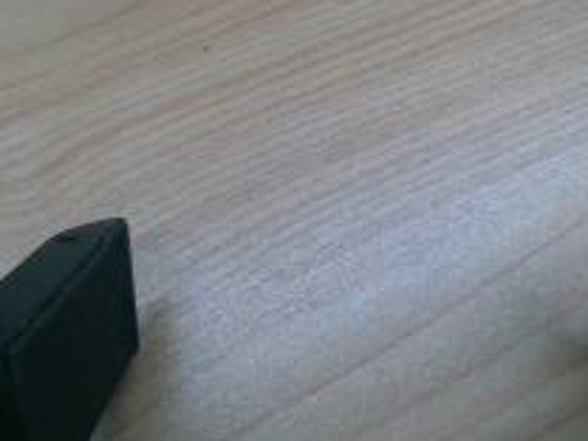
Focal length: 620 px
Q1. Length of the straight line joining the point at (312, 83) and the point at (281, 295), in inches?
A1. 1.9 inches.

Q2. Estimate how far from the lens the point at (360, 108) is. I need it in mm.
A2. 129 millimeters.

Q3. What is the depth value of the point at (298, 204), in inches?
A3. 4.6 inches.

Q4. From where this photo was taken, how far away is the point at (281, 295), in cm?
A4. 11.0 centimeters.

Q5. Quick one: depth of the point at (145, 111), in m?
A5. 0.129 meters.

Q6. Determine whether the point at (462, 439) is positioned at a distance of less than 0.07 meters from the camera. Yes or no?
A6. No.

